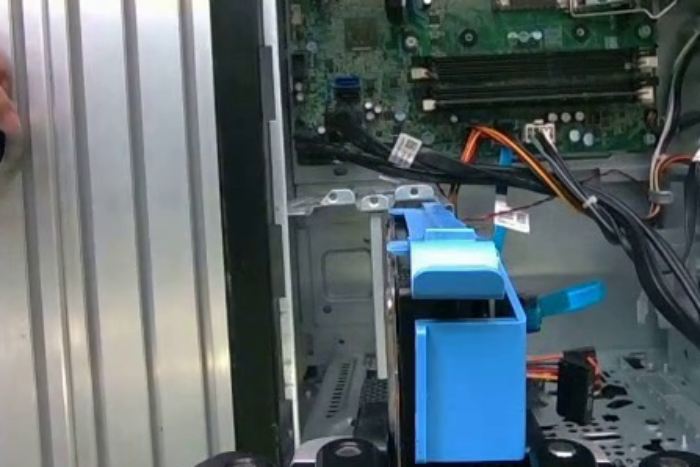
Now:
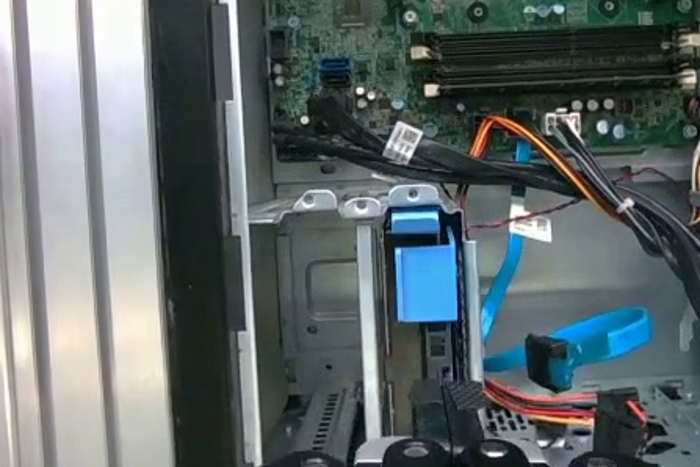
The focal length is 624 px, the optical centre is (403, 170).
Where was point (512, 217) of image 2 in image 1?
[496, 211]
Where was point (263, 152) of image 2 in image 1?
[288, 158]
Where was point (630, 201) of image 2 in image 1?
[594, 198]
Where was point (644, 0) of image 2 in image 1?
[610, 27]
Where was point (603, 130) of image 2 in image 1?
[575, 138]
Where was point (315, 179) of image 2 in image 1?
[329, 180]
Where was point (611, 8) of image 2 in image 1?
[582, 34]
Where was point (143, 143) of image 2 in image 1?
[181, 149]
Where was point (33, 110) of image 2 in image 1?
[86, 121]
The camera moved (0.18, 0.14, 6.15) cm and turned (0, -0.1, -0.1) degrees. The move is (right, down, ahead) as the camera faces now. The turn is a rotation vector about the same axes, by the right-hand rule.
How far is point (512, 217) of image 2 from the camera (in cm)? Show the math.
Same point in image 1: (496, 211)
Lens distortion: small
Corrected for the turn = (496, 211) rotated by (0, 0.1, 0.1) degrees = (497, 211)
Disparity in x = 497 - 512 = -15 px
Pixels from centre = 497 - 403 = 94 px
Depth = (focal length * move right - pixels from centre * move ahead) / disparity = (624 * 0.18 - 94 * 6.15) / (-15) = (112.32 - 578.1) / (-15) = -465.78 / (-15) = 31.1 cm
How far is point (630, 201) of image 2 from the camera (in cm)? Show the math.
Same point in image 1: (594, 198)
Lens distortion: small
Corrected for the turn = (594, 198) rotated by (0, 0.1, 0.1) degrees = (595, 198)
Disparity in x = 595 - 630 = -35 px
Pixels from centre = 595 - 403 = 192 px
Depth = (focal length * move right - pixels from centre * move ahead) / disparity = (624 * 0.18 - 192 * 6.15) / (-35) = (112.32 - 1180.8) / (-35) = -1068.48 / (-35) = 30.5 cm
